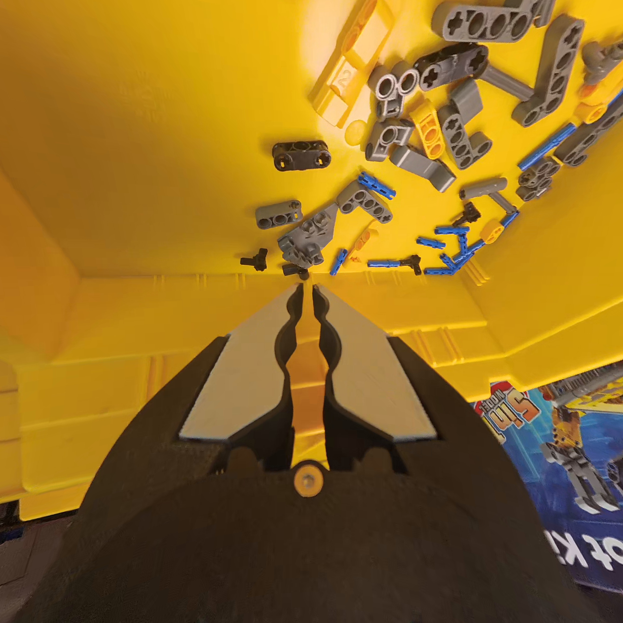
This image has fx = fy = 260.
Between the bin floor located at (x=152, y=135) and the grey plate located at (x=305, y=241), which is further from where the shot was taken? Measured from the camera, the farther of the grey plate located at (x=305, y=241) and the bin floor located at (x=152, y=135) is the grey plate.
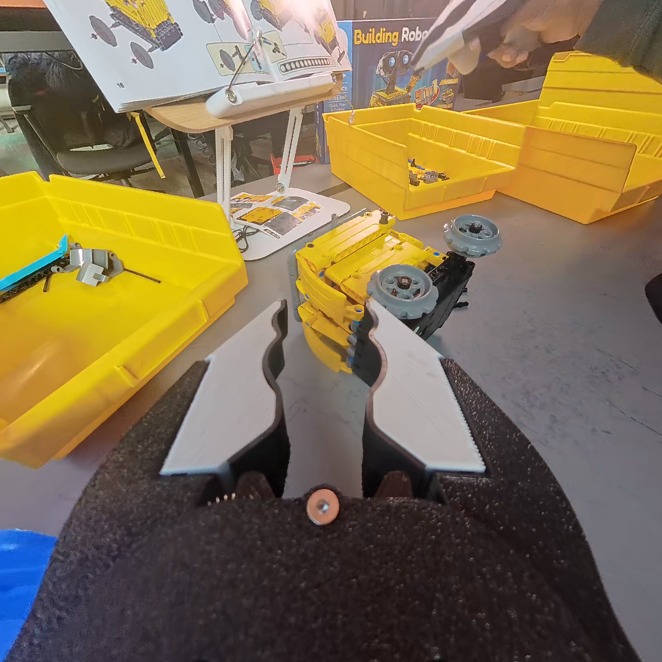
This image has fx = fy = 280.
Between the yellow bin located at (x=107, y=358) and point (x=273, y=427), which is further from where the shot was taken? Measured from the camera, the farther of point (x=273, y=427) and the yellow bin located at (x=107, y=358) is the yellow bin located at (x=107, y=358).
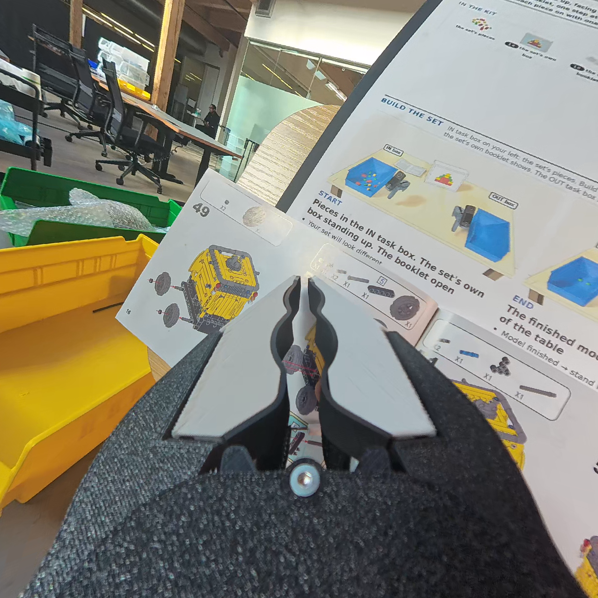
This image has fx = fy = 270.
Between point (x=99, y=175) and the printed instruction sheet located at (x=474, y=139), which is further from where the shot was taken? Measured from the camera, the farther of the printed instruction sheet located at (x=474, y=139) and point (x=99, y=175) is point (x=99, y=175).
